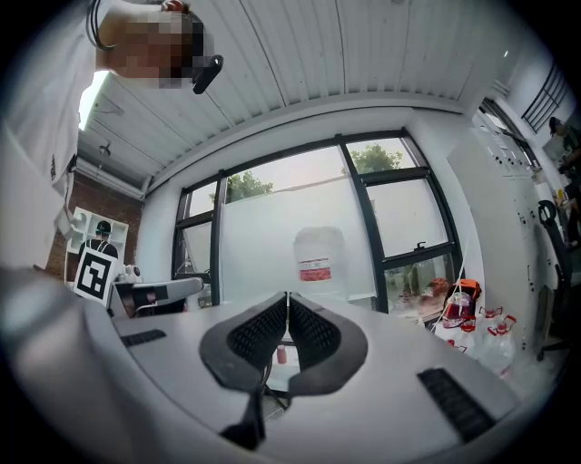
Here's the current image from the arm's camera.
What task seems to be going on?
Possibly handling a clear plastic bottle.
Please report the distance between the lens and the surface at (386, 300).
roughly 0.94 meters
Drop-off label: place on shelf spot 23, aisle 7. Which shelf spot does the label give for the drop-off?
The label gives shelf spot 23.
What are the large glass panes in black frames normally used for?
Windows let daylight into a room and let people see outside.
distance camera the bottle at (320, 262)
roughly 0.62 meters
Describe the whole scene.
A wide fisheye view looks past a dark two-fingered gripper toward large black-framed windows in a room with a white ribbed ceiling. A clear plastic container with a red label is in front of the windows, and more clear containers with red parts sit at the right. A person in white, with a blurred face, leans in at the upper left.
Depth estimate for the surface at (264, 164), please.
roughly 1.72 meters
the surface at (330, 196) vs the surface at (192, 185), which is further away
the surface at (192, 185)
